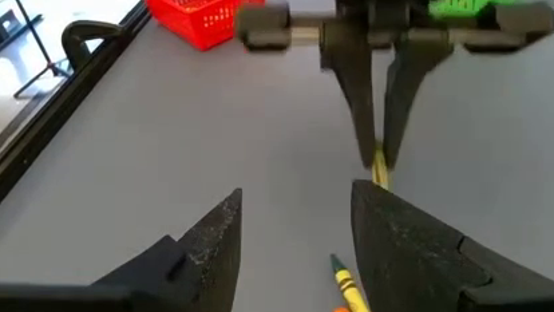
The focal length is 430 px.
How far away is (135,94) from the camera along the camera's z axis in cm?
43.5

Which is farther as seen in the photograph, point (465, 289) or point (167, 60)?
point (167, 60)

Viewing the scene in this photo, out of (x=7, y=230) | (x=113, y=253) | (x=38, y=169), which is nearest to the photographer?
(x=113, y=253)

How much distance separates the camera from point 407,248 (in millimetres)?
75

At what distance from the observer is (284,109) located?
389 mm

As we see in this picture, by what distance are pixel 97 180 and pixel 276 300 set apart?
184 millimetres

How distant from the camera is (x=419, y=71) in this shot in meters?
0.260

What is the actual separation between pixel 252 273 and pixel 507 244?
153 mm

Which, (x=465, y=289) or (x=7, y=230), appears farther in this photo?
(x=7, y=230)

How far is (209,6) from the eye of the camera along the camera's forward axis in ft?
1.484

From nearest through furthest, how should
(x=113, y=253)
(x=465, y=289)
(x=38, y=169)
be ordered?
(x=465, y=289), (x=113, y=253), (x=38, y=169)

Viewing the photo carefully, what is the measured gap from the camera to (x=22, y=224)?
0.320 m

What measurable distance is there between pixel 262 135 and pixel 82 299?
33.1cm

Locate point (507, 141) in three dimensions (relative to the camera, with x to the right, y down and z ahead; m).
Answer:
(0.170, -0.011, 0.331)

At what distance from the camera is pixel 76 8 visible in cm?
277.8

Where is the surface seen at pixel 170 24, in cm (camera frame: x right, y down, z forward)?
(-13.0, -16.0, 51.1)

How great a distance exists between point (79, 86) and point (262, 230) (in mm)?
272

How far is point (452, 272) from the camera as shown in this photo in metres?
0.065

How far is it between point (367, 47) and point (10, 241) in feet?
0.936

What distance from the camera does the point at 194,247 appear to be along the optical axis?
0.236 ft

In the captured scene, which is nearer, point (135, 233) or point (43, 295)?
point (43, 295)

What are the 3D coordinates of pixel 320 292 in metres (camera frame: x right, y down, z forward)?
(0.025, 0.079, 0.258)

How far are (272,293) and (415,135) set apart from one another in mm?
170
